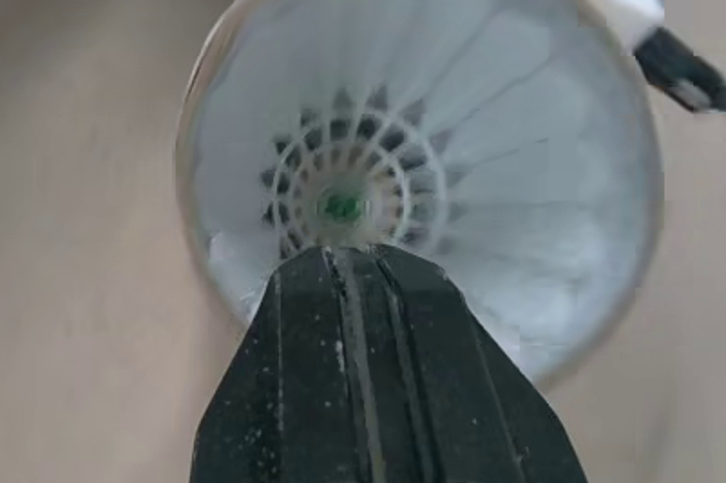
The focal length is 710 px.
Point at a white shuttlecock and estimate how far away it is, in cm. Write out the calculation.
Location: (410, 91)
Endpoints: (188, 99), (661, 190)
Size in the image = √((661 − 188)² + (190 − 99)²) = 482 px
Physical size ≈ 8.1 cm
Depth = focal length × physical size ÷ size in the image = 710 × 8.1 ÷ 482 = 11.9 cm
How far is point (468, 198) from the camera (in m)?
0.134
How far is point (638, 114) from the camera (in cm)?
11.4
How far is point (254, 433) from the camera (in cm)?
6.2
